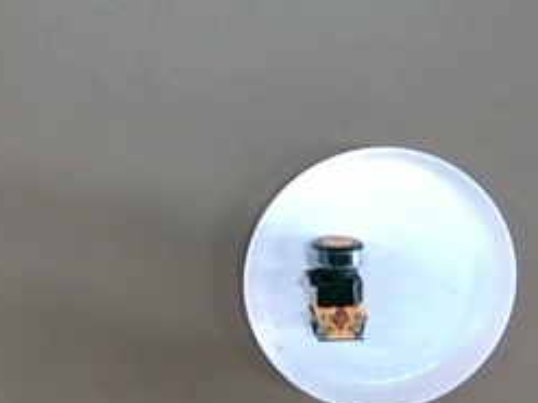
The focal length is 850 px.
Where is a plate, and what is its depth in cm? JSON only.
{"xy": [438, 271], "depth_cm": 58.6}
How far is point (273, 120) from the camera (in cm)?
58.0
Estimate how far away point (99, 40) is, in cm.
57.6
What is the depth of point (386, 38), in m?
0.571
